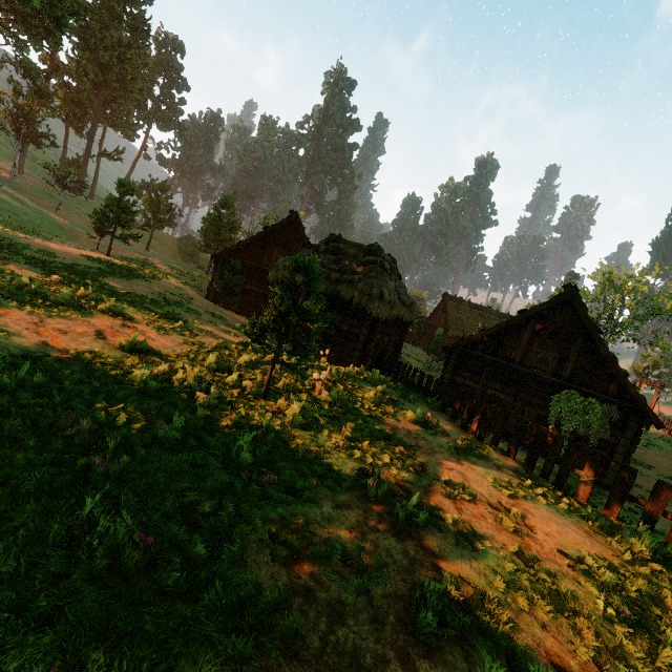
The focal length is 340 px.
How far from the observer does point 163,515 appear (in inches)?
149

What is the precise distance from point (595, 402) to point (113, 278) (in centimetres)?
2235

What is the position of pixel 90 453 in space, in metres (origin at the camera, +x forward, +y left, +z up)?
(4.29, 3.13, -1.49)

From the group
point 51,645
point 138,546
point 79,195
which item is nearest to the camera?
point 51,645

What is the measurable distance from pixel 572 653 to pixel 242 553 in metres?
3.83

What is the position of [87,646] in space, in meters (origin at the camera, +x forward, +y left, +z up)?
(2.38, 1.76, -2.20)

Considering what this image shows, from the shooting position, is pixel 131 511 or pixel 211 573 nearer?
pixel 211 573

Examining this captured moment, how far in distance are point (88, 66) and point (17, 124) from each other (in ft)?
37.2

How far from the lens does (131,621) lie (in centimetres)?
263

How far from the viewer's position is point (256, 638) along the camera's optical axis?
9.33ft

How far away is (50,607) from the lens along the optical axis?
99.4 inches

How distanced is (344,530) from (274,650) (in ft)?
6.22

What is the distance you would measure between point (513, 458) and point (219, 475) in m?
8.51

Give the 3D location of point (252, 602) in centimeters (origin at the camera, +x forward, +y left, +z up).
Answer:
(307, 76, -243)

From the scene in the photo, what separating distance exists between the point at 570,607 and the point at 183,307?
16.0 m

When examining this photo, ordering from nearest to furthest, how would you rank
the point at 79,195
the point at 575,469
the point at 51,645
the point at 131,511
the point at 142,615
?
1. the point at 51,645
2. the point at 142,615
3. the point at 131,511
4. the point at 575,469
5. the point at 79,195

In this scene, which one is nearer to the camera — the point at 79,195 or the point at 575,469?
the point at 575,469

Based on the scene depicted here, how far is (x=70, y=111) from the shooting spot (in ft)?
133

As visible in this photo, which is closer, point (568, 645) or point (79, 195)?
point (568, 645)

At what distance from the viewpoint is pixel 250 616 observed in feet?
9.66

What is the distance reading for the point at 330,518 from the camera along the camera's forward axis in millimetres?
4664

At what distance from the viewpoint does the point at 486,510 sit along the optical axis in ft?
20.4

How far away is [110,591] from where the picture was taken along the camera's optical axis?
2.83 m
